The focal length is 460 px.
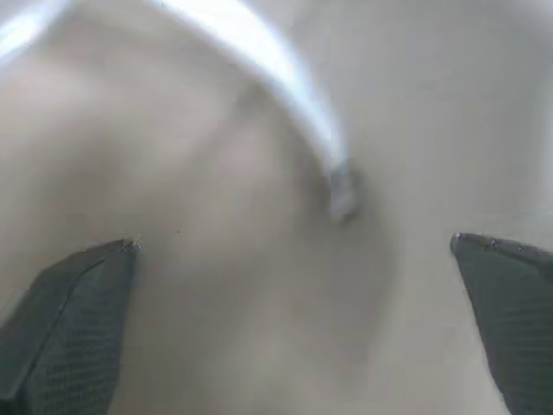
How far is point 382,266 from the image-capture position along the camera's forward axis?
11.7 cm

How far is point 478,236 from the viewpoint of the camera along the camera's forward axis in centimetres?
9.5

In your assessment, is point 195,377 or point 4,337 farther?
point 195,377

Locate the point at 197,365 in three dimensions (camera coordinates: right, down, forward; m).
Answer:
(-0.016, 0.031, 0.090)

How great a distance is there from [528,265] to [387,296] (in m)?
0.041

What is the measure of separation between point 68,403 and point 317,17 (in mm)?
140

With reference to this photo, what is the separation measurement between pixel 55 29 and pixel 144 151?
1.40 inches

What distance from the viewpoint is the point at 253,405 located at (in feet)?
0.293

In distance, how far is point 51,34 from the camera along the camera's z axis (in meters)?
0.108

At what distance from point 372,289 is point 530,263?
0.136 feet

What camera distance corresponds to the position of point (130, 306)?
91 mm

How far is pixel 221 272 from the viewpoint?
0.336ft

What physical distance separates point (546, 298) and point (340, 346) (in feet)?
0.146

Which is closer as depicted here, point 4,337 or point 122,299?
point 4,337

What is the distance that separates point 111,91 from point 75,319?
63 mm

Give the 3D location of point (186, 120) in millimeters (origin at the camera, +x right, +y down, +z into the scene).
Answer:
(-23, -22, 117)

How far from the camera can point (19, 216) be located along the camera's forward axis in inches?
3.51

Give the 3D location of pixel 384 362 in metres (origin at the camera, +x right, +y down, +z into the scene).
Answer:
(0.024, 0.035, 0.103)

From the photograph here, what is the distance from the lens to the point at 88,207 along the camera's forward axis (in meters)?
0.097

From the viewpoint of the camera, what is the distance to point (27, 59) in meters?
0.103

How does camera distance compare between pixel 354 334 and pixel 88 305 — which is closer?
pixel 88 305
